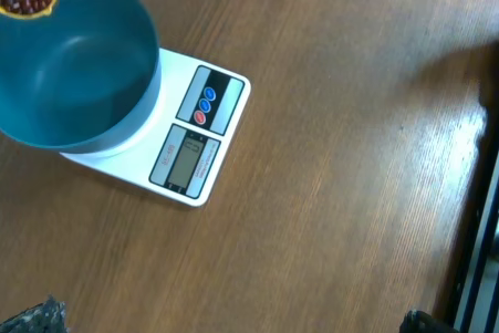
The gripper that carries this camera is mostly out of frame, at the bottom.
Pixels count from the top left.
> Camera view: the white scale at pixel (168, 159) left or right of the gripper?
Should be left.
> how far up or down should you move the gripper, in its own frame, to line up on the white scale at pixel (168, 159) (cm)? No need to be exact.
Move the gripper 6 centimetres down.
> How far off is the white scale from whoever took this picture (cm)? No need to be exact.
Roughly 37 centimetres.
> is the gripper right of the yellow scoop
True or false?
true
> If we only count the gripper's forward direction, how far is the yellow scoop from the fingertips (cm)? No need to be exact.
It's 24 centimetres.
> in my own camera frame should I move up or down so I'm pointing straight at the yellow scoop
The gripper should go up.
